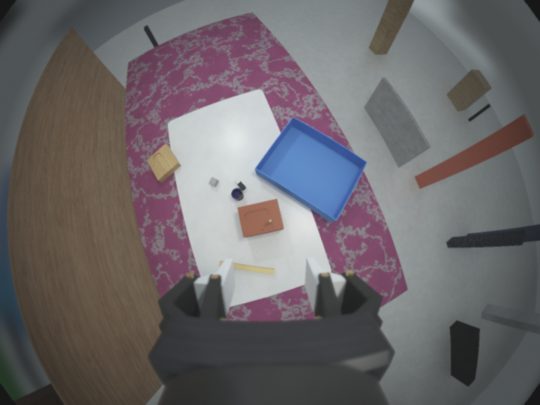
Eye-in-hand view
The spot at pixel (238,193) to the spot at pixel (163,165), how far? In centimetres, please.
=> 27.3 cm
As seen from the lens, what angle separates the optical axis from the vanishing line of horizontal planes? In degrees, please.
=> 80 deg
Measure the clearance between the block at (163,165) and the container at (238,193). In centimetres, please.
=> 20.8 cm
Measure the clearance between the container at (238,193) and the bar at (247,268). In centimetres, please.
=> 17.8 cm
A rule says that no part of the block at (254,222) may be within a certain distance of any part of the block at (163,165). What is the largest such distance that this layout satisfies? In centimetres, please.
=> 25.5 cm
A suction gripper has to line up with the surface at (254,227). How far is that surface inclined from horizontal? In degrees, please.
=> 0 deg
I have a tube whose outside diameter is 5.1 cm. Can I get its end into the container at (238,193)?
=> No
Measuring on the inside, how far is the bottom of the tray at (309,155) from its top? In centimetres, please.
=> 5.2 cm
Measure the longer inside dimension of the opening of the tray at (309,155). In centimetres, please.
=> 25.6 cm
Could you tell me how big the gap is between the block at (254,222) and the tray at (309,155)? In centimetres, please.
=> 3.9 cm
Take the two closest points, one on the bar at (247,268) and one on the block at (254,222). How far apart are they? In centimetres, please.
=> 7.8 cm
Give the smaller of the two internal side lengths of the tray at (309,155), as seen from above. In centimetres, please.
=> 19.8 cm
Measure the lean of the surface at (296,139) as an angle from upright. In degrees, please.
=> 90 deg
